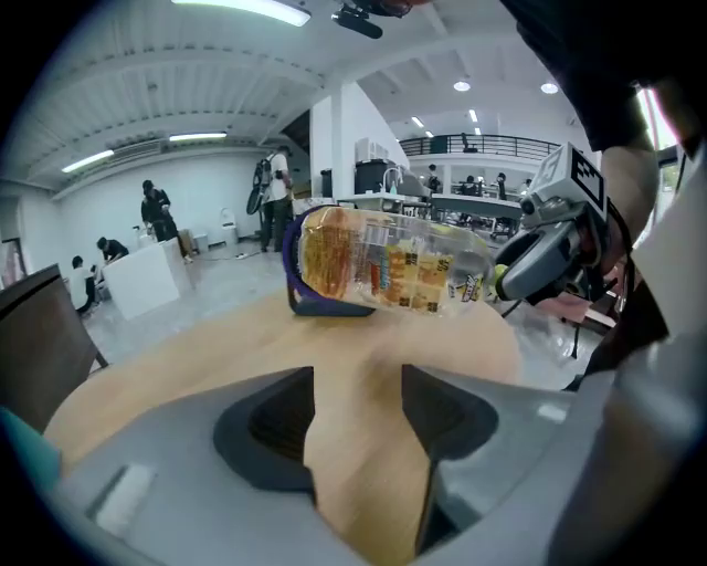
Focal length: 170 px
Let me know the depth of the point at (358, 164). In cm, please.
204 centimetres
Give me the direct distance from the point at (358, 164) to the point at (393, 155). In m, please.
2.69 metres
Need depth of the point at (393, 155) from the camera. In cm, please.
376 centimetres
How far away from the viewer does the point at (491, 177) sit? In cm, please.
427 centimetres
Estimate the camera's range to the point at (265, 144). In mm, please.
3317 millimetres
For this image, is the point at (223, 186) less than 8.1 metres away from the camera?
yes
